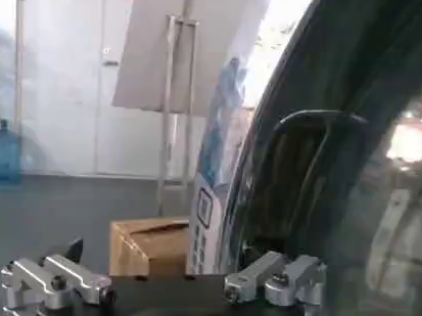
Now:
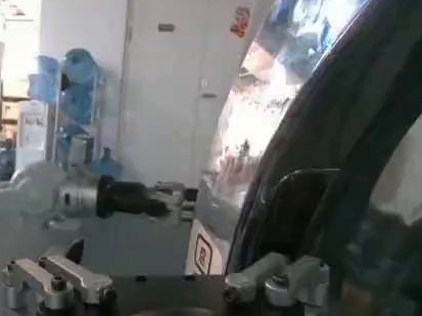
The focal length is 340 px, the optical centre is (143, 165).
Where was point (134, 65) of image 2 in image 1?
[29, 29]
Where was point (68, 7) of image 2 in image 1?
out of view
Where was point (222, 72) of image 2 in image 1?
[123, 39]
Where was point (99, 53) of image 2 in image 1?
out of view
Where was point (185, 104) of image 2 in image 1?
[87, 73]
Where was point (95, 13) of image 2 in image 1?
out of view
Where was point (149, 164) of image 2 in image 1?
[52, 136]
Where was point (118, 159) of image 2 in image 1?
[17, 132]
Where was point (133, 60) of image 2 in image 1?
[27, 23]
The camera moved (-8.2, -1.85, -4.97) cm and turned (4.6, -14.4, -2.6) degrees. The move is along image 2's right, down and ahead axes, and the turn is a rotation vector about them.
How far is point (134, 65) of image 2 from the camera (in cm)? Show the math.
Same point in image 1: (29, 29)
Lens distortion: small
With the camera's turn undone = (29, 29) rotated by (-4.6, 14.4, 2.6) degrees = (125, 63)
Shift in x = 125 - 134 = -9 px, too small to triangulate
Depth by eye ≈ 313.4 cm
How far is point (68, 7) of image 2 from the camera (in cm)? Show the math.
Same point in image 1: out of view, so can't triangulate
Depth by eye ≈ 316.6 cm
